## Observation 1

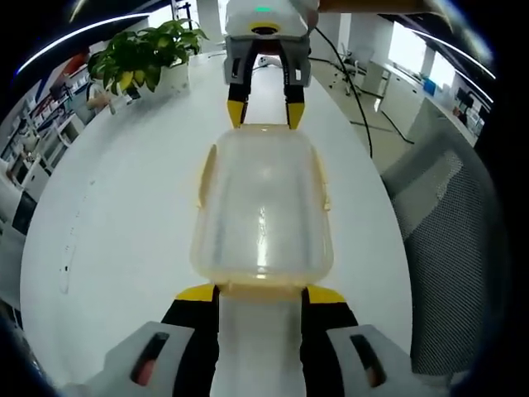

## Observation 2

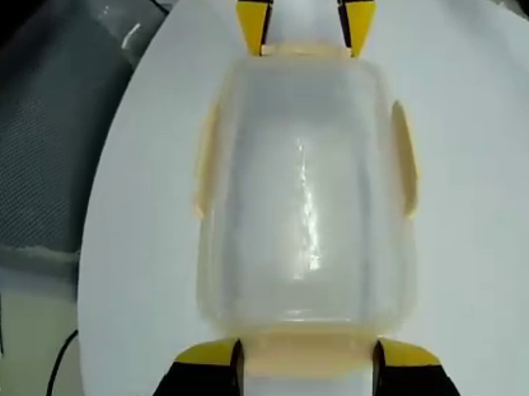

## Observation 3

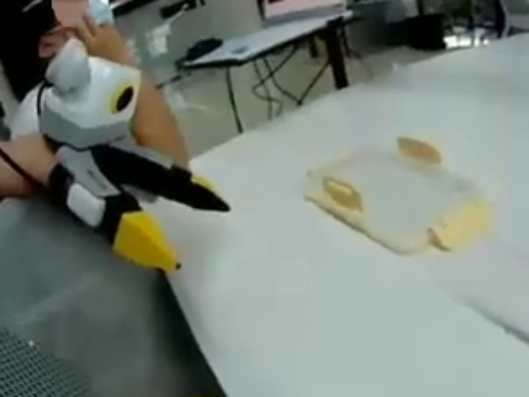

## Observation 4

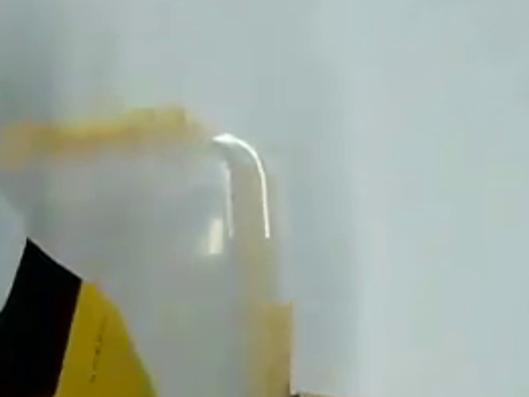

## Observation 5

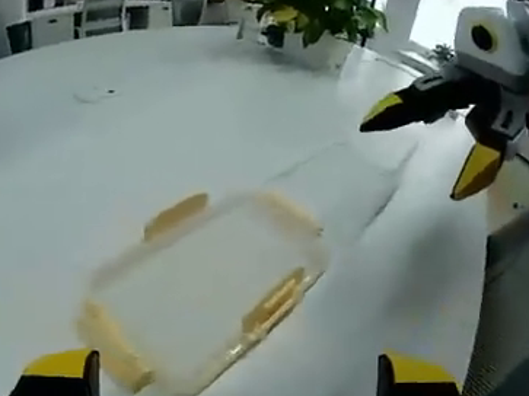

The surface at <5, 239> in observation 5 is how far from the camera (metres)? 0.189 m
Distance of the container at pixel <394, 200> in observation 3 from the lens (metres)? 0.334 m
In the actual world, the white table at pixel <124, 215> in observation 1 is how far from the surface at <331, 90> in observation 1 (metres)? 3.433 m
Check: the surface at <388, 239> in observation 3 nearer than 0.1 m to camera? No
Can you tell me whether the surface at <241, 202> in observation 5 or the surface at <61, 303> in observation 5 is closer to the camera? The surface at <61, 303> in observation 5
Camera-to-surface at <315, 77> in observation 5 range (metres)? 0.743 m
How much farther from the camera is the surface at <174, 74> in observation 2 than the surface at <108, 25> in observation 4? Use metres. 0.073 m
